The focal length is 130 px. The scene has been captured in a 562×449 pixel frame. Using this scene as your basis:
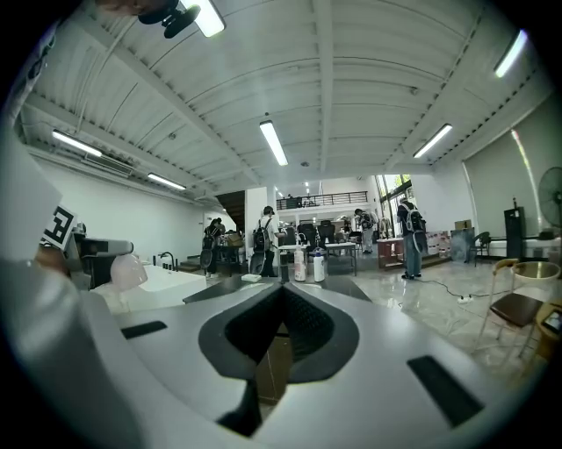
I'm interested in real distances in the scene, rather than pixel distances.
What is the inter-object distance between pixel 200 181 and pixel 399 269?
240.05 inches

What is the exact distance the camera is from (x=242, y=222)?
5.47m

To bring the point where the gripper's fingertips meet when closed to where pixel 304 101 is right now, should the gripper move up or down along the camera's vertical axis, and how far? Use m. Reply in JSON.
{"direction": "up", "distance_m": 1.831}

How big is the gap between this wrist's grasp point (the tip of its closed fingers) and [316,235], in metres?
4.08

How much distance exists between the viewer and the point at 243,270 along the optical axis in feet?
12.61

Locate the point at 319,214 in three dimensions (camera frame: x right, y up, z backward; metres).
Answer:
(1.551, 0.255, -5.682)

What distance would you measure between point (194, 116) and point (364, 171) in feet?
14.13

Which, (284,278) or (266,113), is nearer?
(284,278)

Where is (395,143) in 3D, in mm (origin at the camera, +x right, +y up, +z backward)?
(2602, 1793, -2276)

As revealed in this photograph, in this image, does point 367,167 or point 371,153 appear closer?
point 371,153

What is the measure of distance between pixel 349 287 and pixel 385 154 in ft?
12.54

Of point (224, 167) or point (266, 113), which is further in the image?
point (224, 167)

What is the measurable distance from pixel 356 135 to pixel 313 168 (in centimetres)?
159.8

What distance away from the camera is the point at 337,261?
3499 mm

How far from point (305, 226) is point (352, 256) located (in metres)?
1.61

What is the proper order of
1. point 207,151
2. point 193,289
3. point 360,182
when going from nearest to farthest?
point 193,289 < point 207,151 < point 360,182

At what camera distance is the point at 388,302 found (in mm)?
1508

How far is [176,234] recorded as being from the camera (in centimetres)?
434.9

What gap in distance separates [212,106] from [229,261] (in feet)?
12.35

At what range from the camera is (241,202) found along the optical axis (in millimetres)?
4931

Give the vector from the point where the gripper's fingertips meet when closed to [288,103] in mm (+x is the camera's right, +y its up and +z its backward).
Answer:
(78, 1817, -1501)

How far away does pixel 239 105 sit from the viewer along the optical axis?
1.57 meters

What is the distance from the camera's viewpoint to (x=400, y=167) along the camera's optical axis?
3182 millimetres

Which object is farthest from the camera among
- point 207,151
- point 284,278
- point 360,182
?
point 360,182

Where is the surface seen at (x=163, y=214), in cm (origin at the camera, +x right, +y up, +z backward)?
(-443.9, 21.4, -392.2)

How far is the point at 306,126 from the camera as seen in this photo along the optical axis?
211.5cm

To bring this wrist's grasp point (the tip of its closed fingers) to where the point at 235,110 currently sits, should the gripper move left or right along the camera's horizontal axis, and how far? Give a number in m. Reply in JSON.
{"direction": "left", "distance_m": 0.739}
